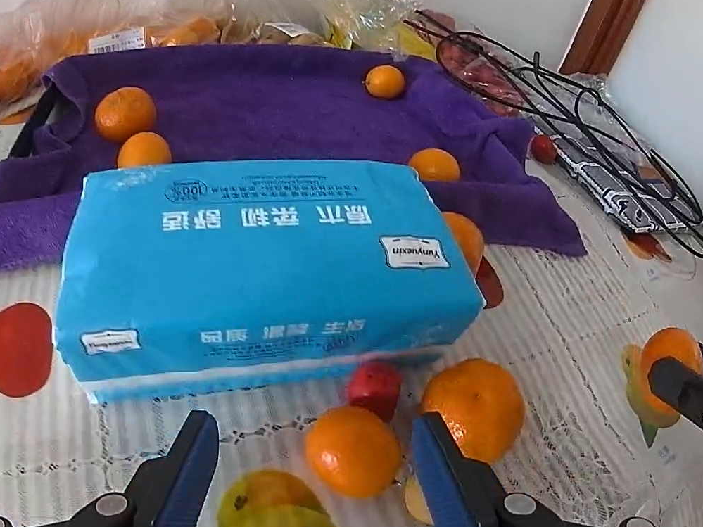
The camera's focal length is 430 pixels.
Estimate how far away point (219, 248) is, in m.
0.143
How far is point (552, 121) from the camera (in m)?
0.353
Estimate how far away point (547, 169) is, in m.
0.343
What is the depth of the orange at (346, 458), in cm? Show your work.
Real span ≈ 3.1 cm
Opposite edges: (325, 484), (381, 419)
Span in the image = √((381 − 325)² + (484 − 419)²) = 86 px
Distance from the camera = focal length × real span / span in the image = 430 × 3.1 / 86 = 15.5 cm
